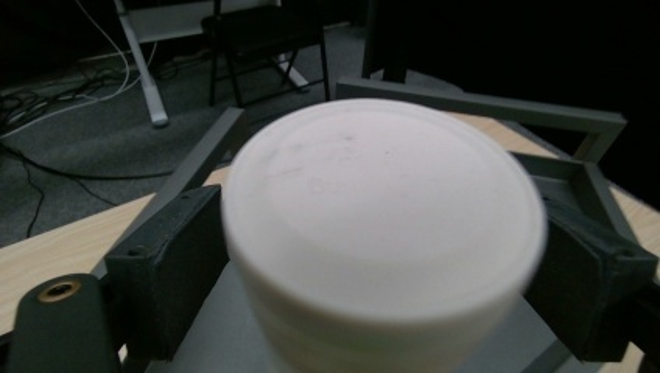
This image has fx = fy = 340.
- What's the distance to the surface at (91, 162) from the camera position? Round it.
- Approximately 170 centimeters.
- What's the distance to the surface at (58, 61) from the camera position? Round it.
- Approximately 218 centimeters.
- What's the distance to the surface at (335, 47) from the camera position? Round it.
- Approximately 280 centimeters.
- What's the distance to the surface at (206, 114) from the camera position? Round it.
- Approximately 208 centimeters.
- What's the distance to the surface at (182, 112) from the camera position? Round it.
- Approximately 208 centimeters.
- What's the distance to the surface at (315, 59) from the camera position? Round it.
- Approximately 263 centimeters.
